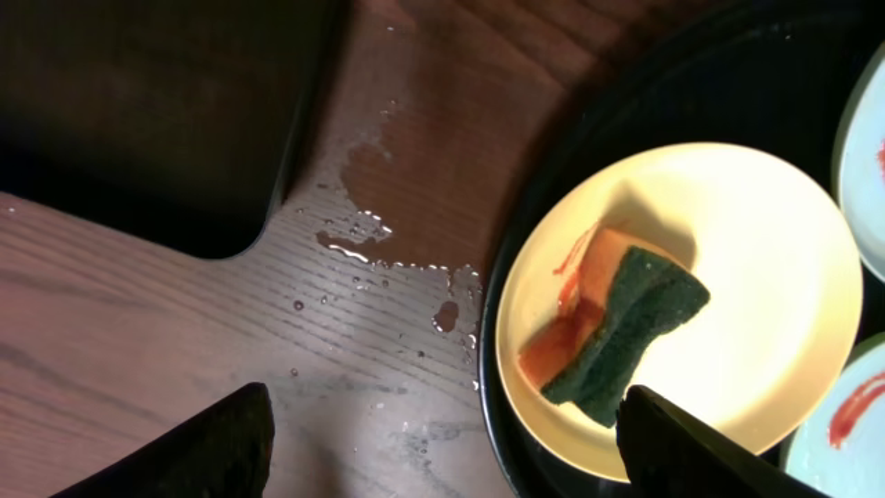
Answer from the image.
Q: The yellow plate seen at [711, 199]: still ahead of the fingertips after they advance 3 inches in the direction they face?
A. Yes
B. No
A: A
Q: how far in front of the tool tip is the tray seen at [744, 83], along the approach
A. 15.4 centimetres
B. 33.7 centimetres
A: A
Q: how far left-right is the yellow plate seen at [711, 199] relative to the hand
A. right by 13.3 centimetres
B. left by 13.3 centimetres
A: A
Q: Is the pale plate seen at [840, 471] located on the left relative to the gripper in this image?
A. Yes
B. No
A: B
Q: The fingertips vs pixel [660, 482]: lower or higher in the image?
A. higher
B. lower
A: A
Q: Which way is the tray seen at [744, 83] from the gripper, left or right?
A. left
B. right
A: B
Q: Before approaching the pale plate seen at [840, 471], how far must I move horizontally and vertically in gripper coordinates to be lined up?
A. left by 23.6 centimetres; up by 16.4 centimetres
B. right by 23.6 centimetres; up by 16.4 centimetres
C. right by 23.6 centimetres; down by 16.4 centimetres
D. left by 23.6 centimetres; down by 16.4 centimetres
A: C
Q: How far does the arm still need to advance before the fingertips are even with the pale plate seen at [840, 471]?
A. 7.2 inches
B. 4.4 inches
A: B
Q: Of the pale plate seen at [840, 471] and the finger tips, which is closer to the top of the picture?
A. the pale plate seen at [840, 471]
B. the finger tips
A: B
